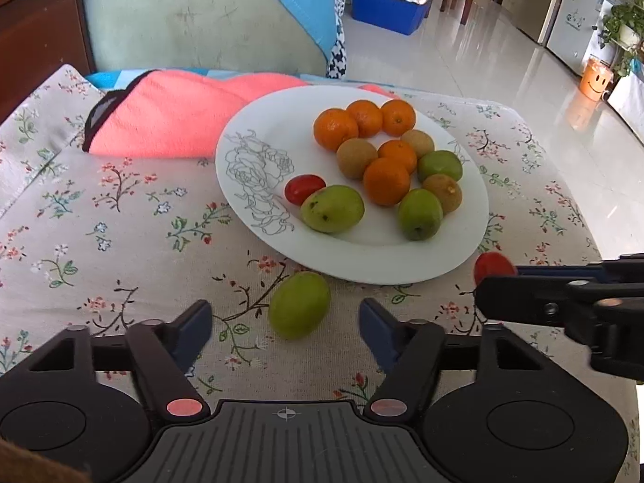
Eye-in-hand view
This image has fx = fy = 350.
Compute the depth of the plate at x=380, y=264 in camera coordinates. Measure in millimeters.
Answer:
191 millimeters
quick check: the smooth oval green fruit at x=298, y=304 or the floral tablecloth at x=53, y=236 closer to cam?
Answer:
The smooth oval green fruit
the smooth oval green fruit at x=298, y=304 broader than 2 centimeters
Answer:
Yes
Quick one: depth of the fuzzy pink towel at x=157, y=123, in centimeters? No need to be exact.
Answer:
26 centimeters
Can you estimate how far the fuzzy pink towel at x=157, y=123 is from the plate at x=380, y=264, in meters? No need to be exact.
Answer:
0.20 meters
